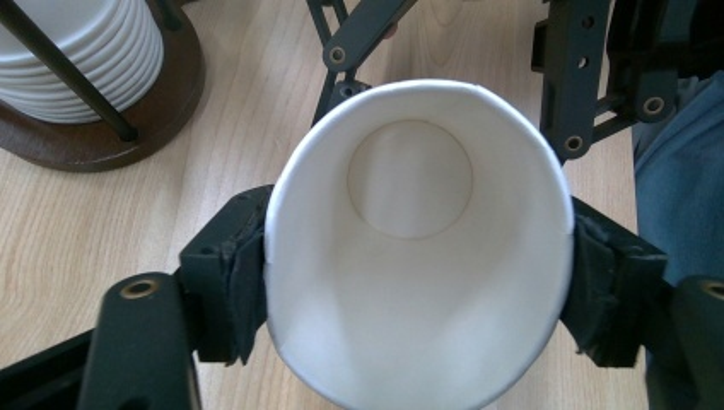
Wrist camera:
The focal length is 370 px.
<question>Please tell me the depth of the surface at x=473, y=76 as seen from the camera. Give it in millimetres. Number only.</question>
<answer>222</answer>
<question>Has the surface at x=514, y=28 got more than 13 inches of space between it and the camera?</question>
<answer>Nope.</answer>
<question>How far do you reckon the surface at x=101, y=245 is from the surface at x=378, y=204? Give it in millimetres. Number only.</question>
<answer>131</answer>
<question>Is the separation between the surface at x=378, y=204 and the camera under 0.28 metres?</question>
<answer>Yep.</answer>
